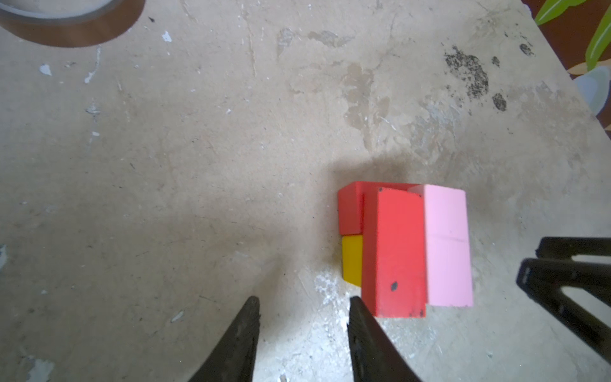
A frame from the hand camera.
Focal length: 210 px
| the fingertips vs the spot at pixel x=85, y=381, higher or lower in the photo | Higher |
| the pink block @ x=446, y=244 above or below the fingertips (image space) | Above |
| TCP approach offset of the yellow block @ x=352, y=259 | 0.04 m |
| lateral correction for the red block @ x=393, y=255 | Right |
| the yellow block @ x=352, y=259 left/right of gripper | Right |
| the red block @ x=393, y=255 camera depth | 0.11 m |
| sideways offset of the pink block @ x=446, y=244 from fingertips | 0.08 m right |
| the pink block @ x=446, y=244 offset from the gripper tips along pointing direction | 0.03 m |
